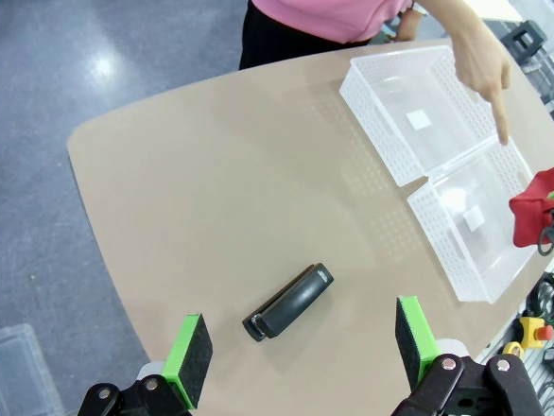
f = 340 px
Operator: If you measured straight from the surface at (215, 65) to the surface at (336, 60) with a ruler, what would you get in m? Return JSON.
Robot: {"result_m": 1.203}
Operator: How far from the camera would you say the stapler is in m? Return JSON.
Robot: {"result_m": 0.375}
